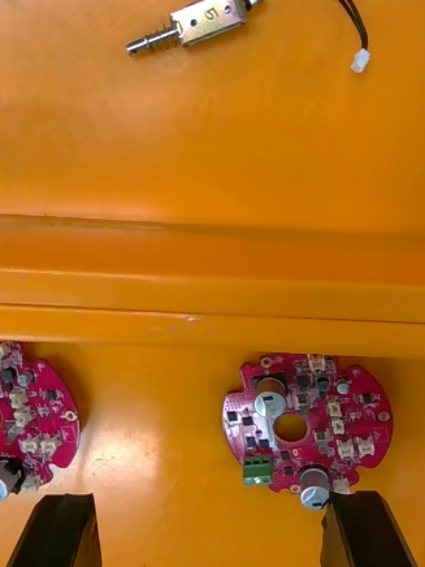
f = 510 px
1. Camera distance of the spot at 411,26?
The depth is 0.222 m.
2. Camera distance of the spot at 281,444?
The depth is 0.287 m.
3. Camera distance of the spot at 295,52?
The depth is 0.226 m.
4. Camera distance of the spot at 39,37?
The depth is 0.223 m.
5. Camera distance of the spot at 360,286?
The depth is 0.195 m.
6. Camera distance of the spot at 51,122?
The depth is 0.235 m.
